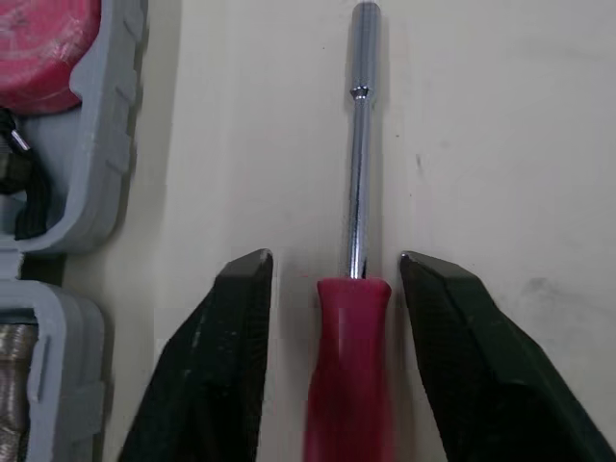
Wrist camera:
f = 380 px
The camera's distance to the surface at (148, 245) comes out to eleven centimetres.
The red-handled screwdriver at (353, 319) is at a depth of nine centimetres.
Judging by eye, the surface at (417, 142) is eleven centimetres from the camera.
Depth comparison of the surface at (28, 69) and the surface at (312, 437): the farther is the surface at (28, 69).
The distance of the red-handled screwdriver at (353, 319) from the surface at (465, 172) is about five centimetres.
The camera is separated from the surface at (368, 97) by eleven centimetres.
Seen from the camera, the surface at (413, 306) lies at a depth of ten centimetres.
